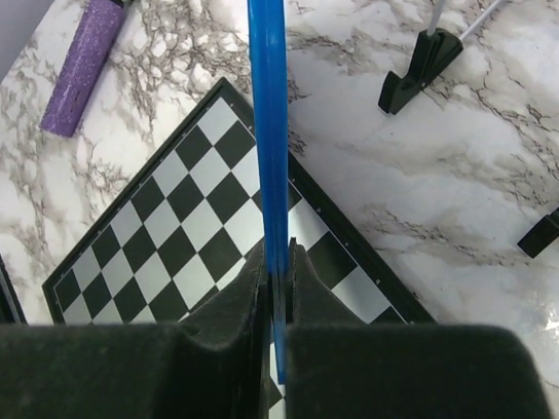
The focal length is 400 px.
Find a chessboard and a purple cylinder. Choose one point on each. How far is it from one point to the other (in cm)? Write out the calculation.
Chessboard: pixel (174, 239), depth ≈ 37.8 cm
Purple cylinder: pixel (101, 23), depth ≈ 50.0 cm
Difference in the image plane ≈ 29.0 cm
Depth difference = 50.0 - 37.8 = 12.2 cm
Distance = √(difference in the image plane² + depth difference²) = √(29.0² + 12.2²) = 31.5 cm
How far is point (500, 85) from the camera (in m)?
0.29
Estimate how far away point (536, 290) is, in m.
0.26
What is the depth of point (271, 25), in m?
0.07
